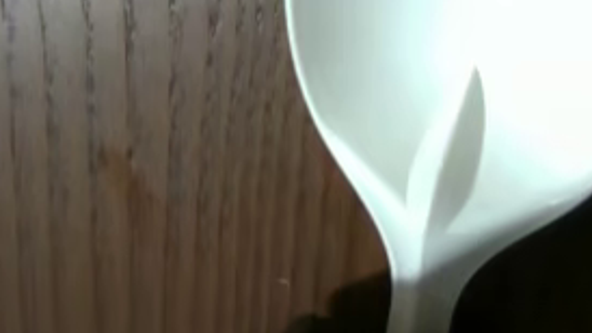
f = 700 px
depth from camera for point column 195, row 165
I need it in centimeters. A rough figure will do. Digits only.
10
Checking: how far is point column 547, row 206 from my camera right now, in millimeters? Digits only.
74
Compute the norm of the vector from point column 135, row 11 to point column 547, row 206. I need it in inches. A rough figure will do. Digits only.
2
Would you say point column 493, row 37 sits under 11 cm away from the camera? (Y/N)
Y
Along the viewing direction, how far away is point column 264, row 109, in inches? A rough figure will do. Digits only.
3
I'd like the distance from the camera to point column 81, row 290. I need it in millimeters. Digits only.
114
